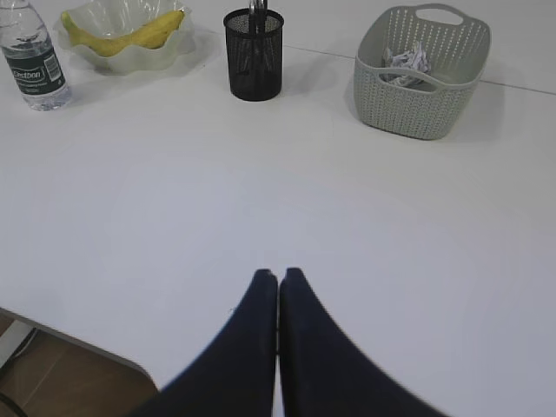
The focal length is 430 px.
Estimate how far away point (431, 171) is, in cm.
51.5
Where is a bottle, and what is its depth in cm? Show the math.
Location: (26, 43)
Edges: (8, 62), (51, 45)
Apparent size = √((51 - 8)² + (62 - 45)²) = 46 px
True size ≈ 5.8 cm
Distance from the camera = focal length · true size / apparent size = 430 · 5.8 / 46 = 54.2 cm
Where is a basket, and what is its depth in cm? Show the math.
Location: (421, 112)
Edges: (358, 50), (475, 85)
Apparent size = √((475 - 358)² + (85 - 50)²) = 122 px
True size ≈ 15.7 cm
Distance from the camera = focal length · true size / apparent size = 430 · 15.7 / 122 = 55.3 cm
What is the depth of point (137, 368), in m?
0.356
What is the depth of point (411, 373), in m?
0.344
